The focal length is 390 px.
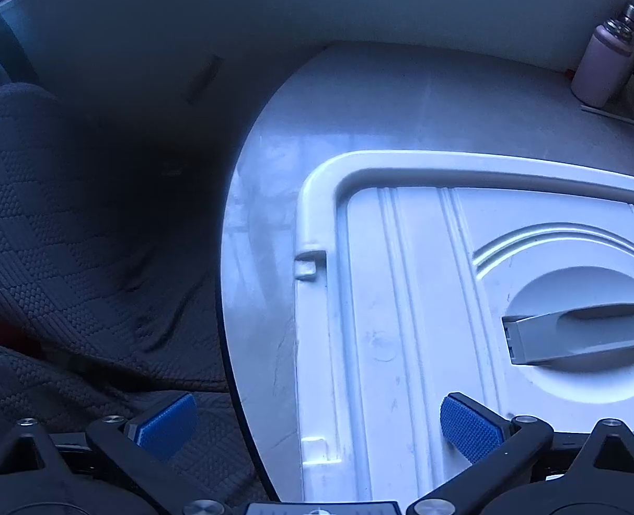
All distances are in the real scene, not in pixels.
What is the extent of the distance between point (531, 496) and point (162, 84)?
0.839 meters

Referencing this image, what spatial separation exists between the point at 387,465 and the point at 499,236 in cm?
14.1

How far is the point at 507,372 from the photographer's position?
7.02 inches

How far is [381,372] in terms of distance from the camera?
0.178 m

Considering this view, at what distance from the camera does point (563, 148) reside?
0.525m

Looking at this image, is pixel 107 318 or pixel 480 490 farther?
pixel 107 318

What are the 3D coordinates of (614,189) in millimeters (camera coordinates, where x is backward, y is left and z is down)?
(-221, -213, -56)

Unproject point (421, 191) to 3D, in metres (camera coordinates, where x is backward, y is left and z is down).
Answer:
(-0.225, -0.061, -0.040)

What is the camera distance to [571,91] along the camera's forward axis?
2.047 ft

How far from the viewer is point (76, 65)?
2.028 feet

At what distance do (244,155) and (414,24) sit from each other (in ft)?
1.384

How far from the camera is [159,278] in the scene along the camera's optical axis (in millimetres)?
726

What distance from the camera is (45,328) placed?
18.59 inches

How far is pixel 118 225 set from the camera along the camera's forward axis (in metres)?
0.713

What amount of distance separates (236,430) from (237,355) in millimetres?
293

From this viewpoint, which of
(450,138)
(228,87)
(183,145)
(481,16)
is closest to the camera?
(450,138)

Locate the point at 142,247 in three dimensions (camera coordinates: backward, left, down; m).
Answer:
(-0.758, 0.360, -0.028)

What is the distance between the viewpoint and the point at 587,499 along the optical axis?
0.164 ft

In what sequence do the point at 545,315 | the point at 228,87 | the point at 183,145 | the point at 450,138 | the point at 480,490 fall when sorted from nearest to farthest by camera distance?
the point at 480,490
the point at 545,315
the point at 450,138
the point at 228,87
the point at 183,145

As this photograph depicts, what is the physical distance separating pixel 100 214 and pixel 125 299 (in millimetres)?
171

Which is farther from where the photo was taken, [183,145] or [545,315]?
[183,145]

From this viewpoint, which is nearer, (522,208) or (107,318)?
(522,208)

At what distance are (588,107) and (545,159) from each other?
251mm
